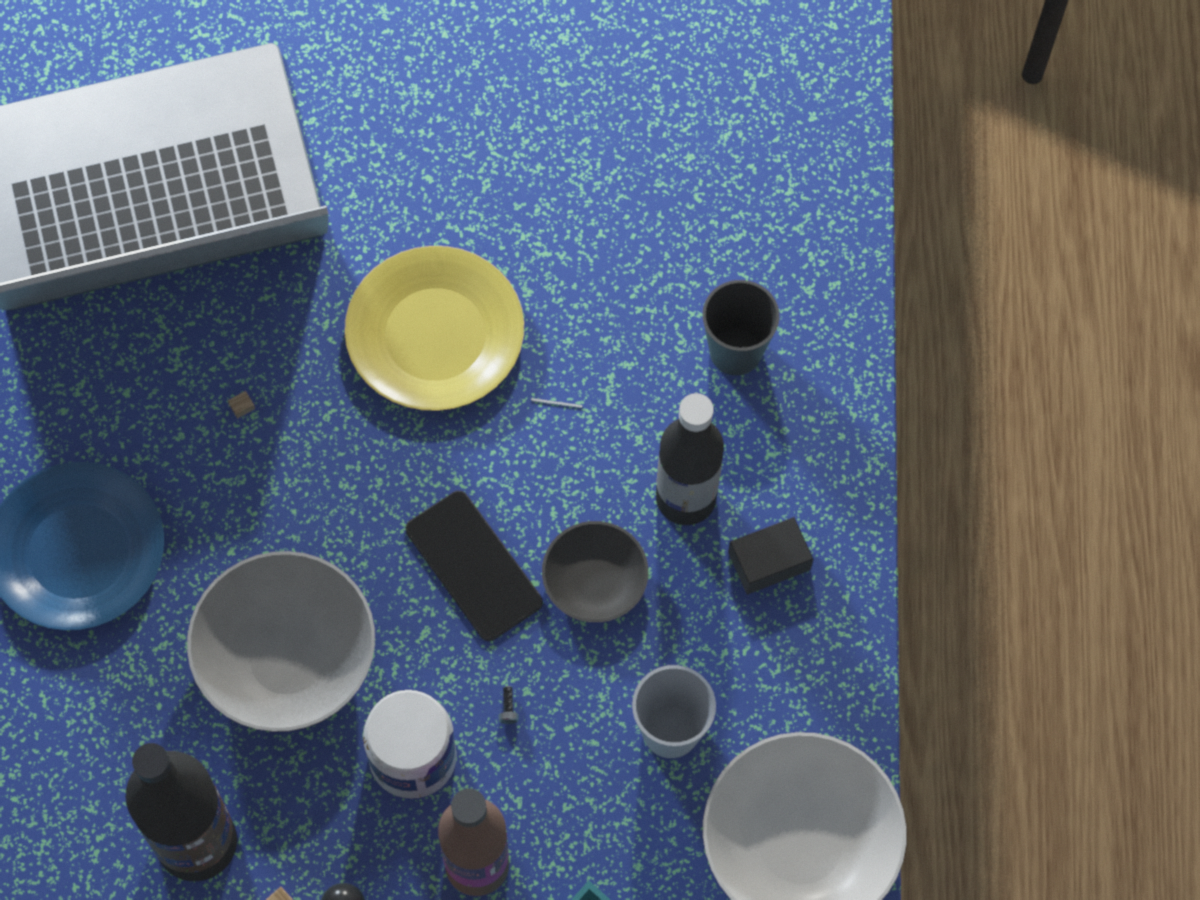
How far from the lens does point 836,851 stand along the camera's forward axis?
8.336 feet

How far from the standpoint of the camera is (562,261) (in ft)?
9.05

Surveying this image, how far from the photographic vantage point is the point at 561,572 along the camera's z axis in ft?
8.64

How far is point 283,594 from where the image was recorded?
2611mm

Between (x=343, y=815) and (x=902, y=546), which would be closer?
(x=343, y=815)

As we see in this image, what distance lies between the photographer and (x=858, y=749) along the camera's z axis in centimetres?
252.5

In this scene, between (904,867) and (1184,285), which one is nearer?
(904,867)

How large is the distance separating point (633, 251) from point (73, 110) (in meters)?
0.59

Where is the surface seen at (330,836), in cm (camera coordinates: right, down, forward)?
(-25.1, 36.0, 254.5)

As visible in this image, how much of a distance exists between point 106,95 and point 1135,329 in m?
1.34

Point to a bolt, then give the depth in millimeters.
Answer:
[508, 707], 2577 millimeters

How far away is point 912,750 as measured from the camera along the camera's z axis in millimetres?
3210

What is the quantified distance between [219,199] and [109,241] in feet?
0.39

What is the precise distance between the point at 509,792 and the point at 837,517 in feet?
1.38

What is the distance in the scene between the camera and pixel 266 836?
8.347 feet

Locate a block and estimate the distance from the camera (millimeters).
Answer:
(770,555), 2611 millimeters

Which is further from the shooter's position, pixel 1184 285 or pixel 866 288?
pixel 1184 285

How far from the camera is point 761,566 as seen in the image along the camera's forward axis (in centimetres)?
260.7

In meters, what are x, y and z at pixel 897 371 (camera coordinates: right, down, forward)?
(0.369, -0.097, 3.382)
